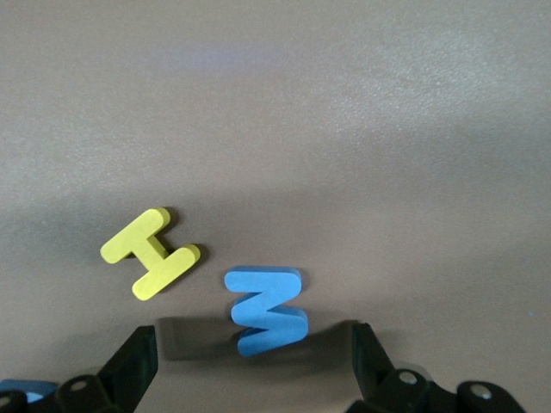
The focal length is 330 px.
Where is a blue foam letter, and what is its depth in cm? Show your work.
Pixel: (278, 324)
Edge pixels: (260, 266), (276, 347)
Size in the image = √((276 - 260)² + (347 - 266)²) = 83 px
True size ≈ 3.7 cm
Distance from the camera = focal length · true size / size in the image = 330 · 3.7 / 83 = 14.7 cm
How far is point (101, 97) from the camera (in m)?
0.139
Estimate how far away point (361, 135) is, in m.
0.138
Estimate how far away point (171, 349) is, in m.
0.153
